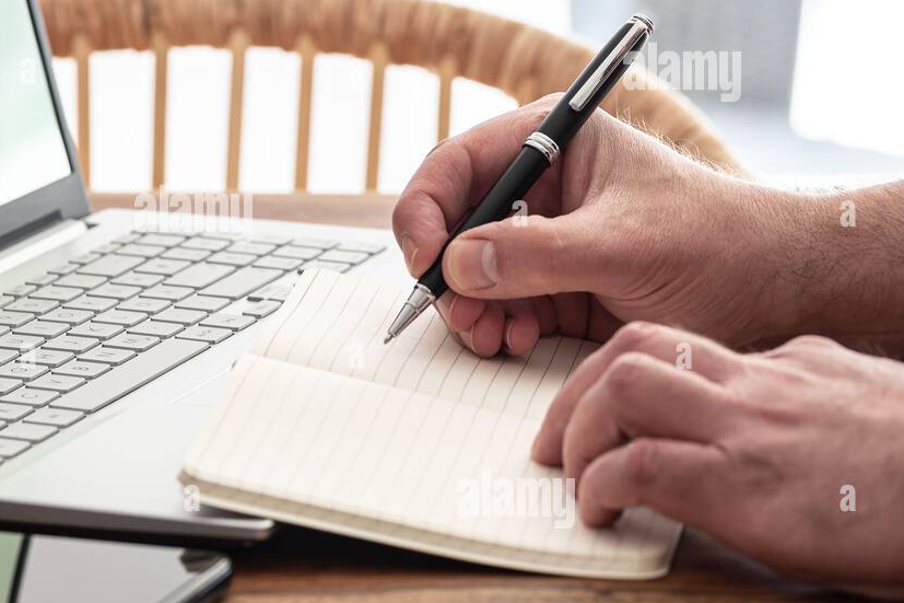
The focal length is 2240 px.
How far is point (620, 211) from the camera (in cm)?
66.3
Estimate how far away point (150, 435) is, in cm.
61.9
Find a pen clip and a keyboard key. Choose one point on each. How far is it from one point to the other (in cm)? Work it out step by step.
Pen clip: at (610, 62), depth ≈ 69.7 cm
Keyboard key: at (130, 375), depth ≈ 66.6 cm
Difference across the image ≈ 17.7 cm
Depth difference = 69.7 - 66.6 = 3.1 cm
Distance = sqrt(difference across the image^2 + depth difference^2) = sqrt(17.7^2 + 3.1^2) = 18.0 cm
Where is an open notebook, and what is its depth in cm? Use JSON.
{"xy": [407, 441], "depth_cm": 60.0}
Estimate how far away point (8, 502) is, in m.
0.58
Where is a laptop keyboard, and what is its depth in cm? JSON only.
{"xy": [42, 351], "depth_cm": 68.7}
